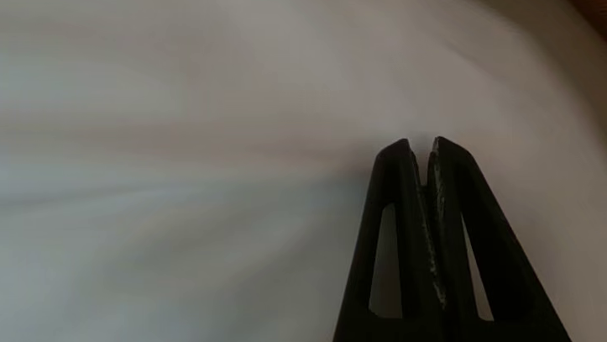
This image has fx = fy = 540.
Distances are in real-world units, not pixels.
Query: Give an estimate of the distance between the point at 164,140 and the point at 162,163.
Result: roughly 0.007 metres
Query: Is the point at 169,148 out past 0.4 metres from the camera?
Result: nope
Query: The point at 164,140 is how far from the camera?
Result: roughly 0.177 metres
